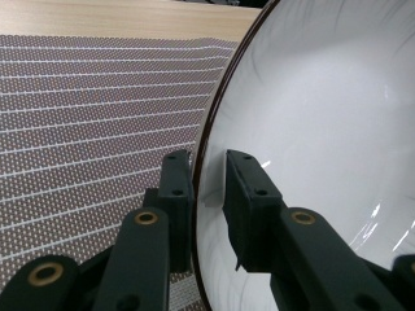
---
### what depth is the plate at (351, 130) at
155 mm.

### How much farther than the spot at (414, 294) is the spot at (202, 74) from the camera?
175 mm.

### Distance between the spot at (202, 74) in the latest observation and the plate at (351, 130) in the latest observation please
122 mm.

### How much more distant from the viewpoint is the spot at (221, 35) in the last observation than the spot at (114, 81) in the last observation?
88 mm.

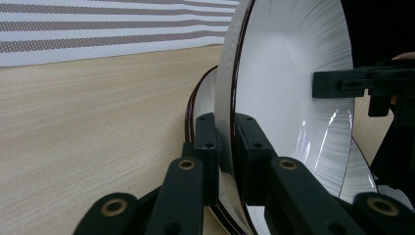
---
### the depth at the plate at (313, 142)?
185 mm.

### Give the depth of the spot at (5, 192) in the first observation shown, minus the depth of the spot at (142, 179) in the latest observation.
-23 mm.

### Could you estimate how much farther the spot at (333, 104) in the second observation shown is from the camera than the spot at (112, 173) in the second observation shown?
56 mm.

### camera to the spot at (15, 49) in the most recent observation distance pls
158 mm.

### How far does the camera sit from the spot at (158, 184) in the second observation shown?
150 mm.

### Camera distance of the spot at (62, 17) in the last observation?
195 mm.

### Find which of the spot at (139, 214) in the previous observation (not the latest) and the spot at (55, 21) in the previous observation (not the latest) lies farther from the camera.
The spot at (55, 21) in the previous observation (not the latest).

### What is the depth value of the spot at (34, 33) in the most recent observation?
173 mm.

